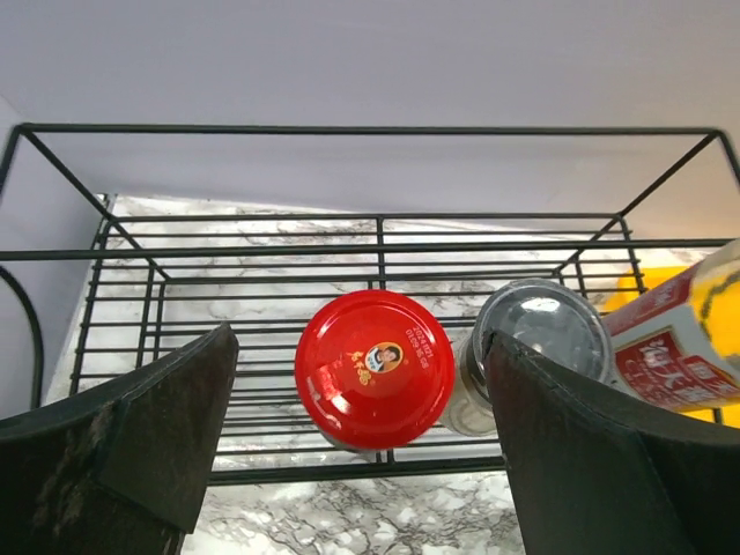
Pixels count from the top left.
- If the camera image is displayed rotated a half-turn, which side, left or right, would the red-lidded jar be on relative to the metal lid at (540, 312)?
= right
- If a wiper moved rightward across the whole photo, which would it pass later, the red-lidded jar or the metal lid?
= the metal lid
